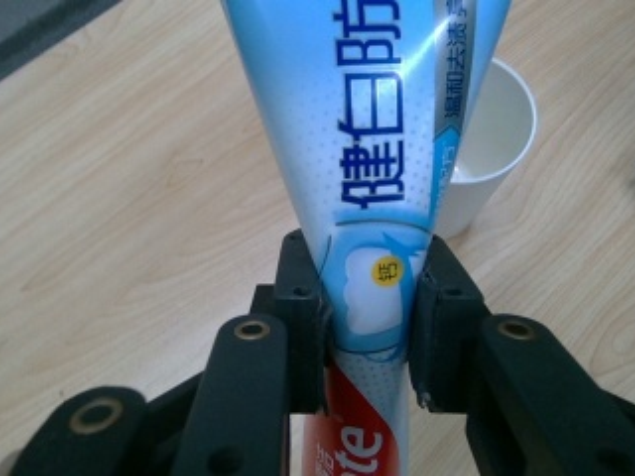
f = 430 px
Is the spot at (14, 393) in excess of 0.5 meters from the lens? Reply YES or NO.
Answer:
NO
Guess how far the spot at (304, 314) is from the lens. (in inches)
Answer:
It's about 3.1 inches away.
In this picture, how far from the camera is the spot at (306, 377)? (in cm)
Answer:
Maybe 8.2 centimeters.
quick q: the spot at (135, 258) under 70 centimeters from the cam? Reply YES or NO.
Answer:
YES
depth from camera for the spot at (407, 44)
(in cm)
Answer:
Roughly 7.3 centimeters from the viewpoint.
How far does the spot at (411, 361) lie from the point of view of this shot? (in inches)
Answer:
Estimated at 3.5 inches.
